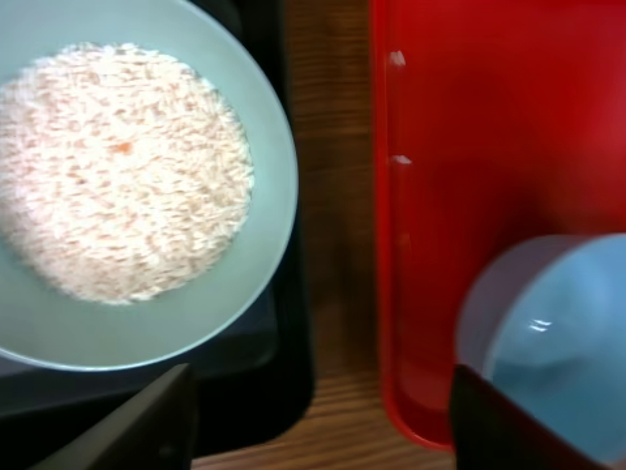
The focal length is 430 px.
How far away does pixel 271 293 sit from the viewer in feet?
0.64

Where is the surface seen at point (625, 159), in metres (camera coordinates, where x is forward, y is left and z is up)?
(0.217, -0.166, 0.040)

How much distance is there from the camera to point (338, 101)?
0.599 ft

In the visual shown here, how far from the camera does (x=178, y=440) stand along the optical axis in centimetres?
8.4

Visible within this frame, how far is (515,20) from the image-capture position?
18.9 cm

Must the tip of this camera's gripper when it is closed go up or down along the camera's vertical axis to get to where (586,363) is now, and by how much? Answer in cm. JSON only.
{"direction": "down", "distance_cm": 3.8}

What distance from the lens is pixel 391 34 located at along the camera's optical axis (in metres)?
0.18

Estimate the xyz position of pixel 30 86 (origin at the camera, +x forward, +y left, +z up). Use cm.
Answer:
(15.6, 10.3, 5.4)

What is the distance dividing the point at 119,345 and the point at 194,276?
1.52 inches

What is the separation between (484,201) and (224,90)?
0.13 metres

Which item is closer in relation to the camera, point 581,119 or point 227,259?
point 227,259

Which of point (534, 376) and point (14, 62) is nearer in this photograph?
point (14, 62)

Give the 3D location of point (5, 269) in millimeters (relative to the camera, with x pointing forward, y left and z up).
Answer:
(160, 114, -13)

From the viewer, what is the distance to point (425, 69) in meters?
0.19

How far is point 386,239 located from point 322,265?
0.03 m

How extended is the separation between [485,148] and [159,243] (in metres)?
0.15

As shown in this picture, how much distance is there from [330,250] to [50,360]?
11.6cm

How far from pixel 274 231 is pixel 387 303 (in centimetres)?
7.5

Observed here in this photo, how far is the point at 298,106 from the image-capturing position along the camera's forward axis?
180 millimetres

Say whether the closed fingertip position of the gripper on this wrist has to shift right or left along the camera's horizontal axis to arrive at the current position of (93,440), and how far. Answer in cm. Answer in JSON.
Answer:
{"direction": "left", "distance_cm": 3.5}

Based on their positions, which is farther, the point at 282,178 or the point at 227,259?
the point at 227,259

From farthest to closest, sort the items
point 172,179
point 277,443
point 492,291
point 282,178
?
point 277,443 > point 492,291 > point 172,179 > point 282,178

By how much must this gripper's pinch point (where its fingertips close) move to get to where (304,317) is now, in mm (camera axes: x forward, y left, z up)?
(80, 6, 0)

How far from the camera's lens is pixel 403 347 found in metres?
0.22

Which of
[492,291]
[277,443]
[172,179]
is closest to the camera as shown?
[172,179]

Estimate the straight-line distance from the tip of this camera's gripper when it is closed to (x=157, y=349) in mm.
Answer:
81

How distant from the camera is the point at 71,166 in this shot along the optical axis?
16.3cm
